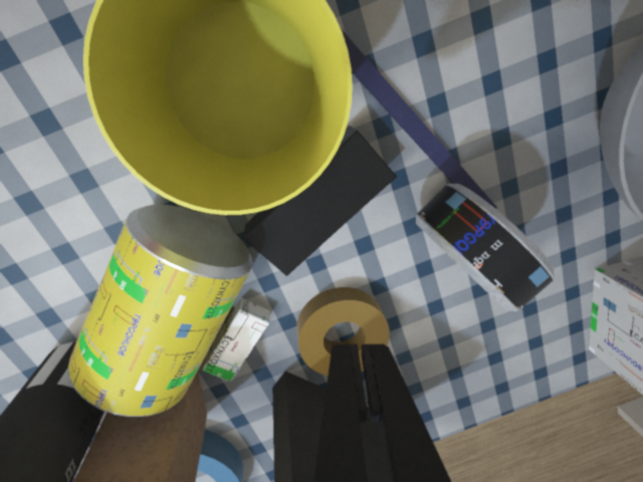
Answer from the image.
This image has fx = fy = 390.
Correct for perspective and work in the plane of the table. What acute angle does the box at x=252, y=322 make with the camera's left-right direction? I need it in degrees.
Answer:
~58°
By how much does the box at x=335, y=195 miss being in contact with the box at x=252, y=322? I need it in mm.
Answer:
~42mm
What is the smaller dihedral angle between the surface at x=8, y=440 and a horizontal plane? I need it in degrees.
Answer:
~90°
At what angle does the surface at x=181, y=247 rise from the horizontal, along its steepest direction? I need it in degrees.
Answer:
~90°
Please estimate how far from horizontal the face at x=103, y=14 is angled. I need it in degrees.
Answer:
~90°
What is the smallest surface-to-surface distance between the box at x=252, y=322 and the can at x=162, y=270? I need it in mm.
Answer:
~12mm
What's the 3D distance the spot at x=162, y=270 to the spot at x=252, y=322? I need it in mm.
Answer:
~99mm
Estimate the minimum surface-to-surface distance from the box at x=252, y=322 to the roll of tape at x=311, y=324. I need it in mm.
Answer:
~23mm
